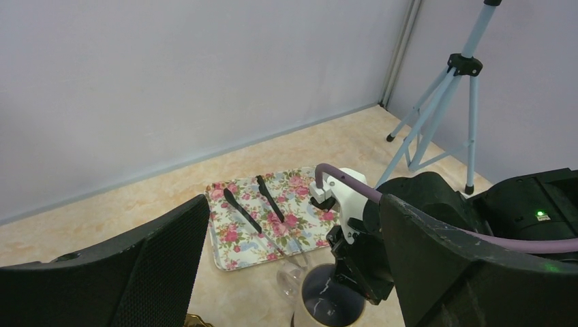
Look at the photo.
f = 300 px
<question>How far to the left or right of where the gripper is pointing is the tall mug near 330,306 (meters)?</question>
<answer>right 0.049</answer>
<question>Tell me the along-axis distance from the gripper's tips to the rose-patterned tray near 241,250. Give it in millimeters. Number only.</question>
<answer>148</answer>
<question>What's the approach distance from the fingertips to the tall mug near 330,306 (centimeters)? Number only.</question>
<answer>2.7</answer>
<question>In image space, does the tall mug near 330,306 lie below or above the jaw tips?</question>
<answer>below</answer>
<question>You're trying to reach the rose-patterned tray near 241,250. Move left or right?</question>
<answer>left</answer>
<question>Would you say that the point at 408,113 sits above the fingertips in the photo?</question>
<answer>yes</answer>
